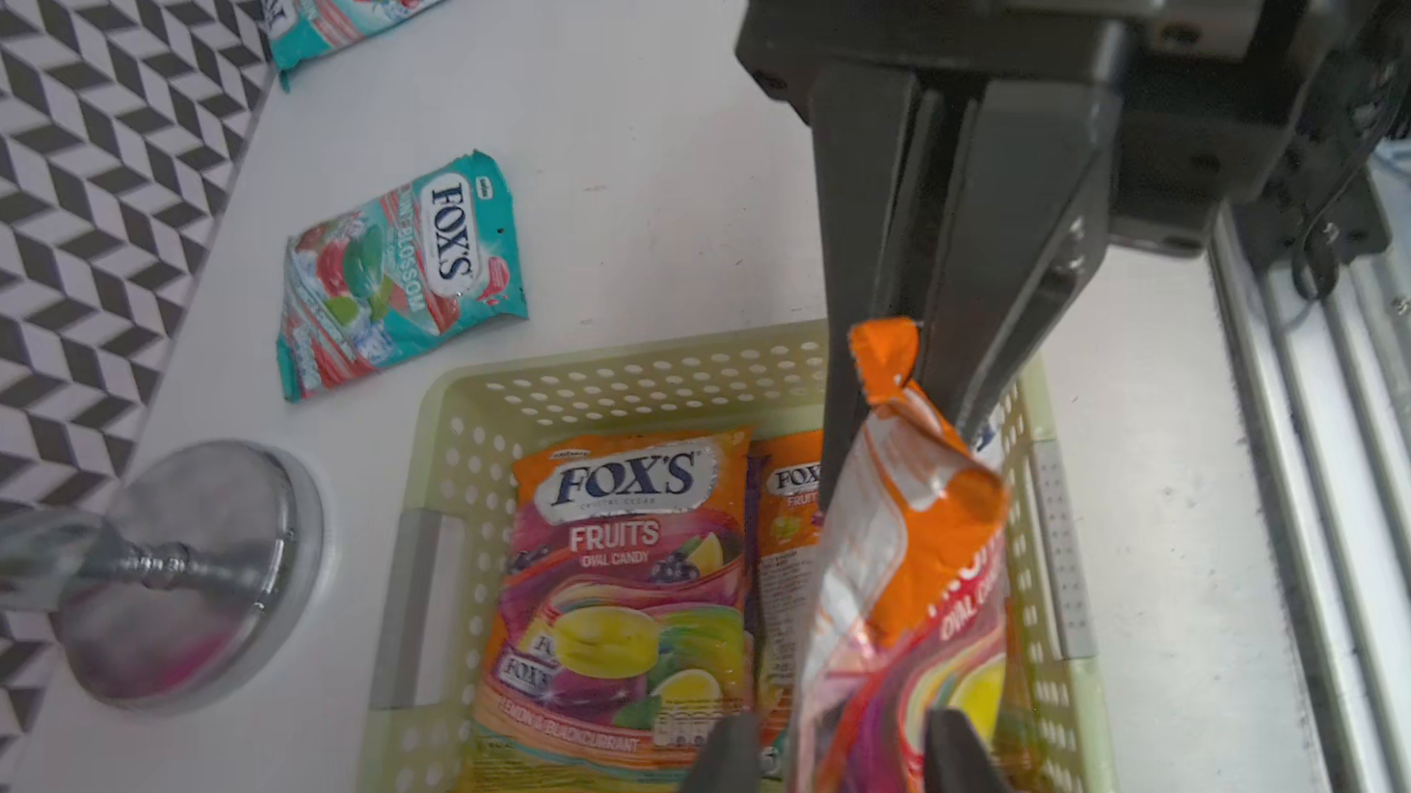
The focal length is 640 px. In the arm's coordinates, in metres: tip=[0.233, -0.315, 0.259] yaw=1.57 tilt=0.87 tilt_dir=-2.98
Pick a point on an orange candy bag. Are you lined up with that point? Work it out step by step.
Orange candy bag: pixel (890, 573)
Spot straight below the gripper: (807, 724)
Offset right in the image ≈ 0.014 m
Offset up in the image ≈ 0.020 m
Image right, in the arm's axes = (cos(yaw), sin(yaw)) = (cos(1.57), sin(1.57)) = (0.001, 1.000)
Image up, in the arm's axes = (-sin(yaw), cos(yaw)) = (-1.000, 0.001)
Move = offset right × image right + offset up × image up = 0.014 × (0.001, 1.000) + 0.020 × (-1.000, 0.001) = (-0.020, 0.014) m
Goal = tip + move = (0.233, -0.315) + (-0.020, 0.014) = (0.213, -0.301) m
Length of the move = √((-0.020)² + 0.014²) = 0.024 m
Lined up (within 0.02 m)? 0.024 ≥ 0.02, so no
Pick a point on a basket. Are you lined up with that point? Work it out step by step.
Basket: pixel (620, 602)
Spot straight below the gripper: (807, 724)
Offset right in the image ≈ -0.126 m
Offset up in the image ≈ 0.027 m
Image right, in the arm's axes = (cos(yaw), sin(yaw)) = (cos(1.57), sin(1.57)) = (0.001, 1.000)
Image up, in the arm's axes = (-sin(yaw), cos(yaw)) = (-1.000, 0.001)
Move = offset right × image right + offset up × image up = -0.126 × (0.001, 1.000) + 0.027 × (-1.000, 0.001) = (-0.027, -0.126) m
Goal = tip + move = (0.233, -0.315) + (-0.027, -0.126) = (0.206, -0.441) m
Length of the move = √((-0.027)² + (-0.126)²) = 0.129 m
Lined up (within 0.02 m)? 0.129 ≥ 0.02, so no
